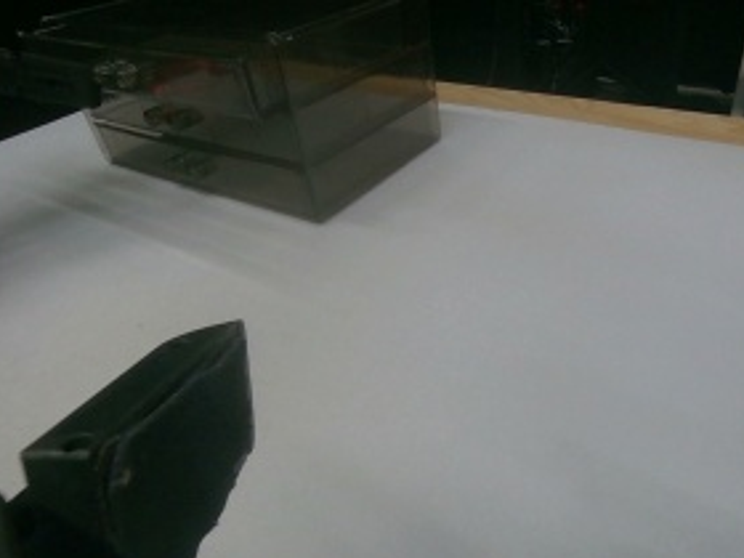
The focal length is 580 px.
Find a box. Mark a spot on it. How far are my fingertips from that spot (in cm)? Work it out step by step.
Where the fingertips would meet: pixel (493, 352), depth ≈ 11.2 cm
Box: pixel (267, 107), depth ≈ 31.0 cm
Ahead = object depth − fingertip depth = 31.0 − 11.2 = 19.8 cm
Right of the fingertips ≈ -10.6 cm
Down from the fingertips ≈ -12.0 cm
Straight-line distance = √(ahead² + right² + down²) = √(19.8² + (-10.6)² + (-12.0)²) = 25.5 cm
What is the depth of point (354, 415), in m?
0.23
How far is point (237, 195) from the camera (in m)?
0.38
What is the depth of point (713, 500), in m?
0.19
